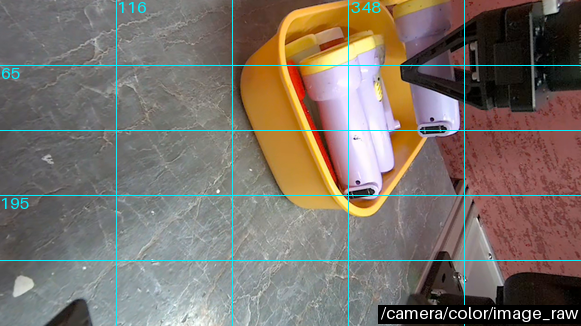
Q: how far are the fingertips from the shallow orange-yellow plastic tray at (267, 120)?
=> Around 166 millimeters.
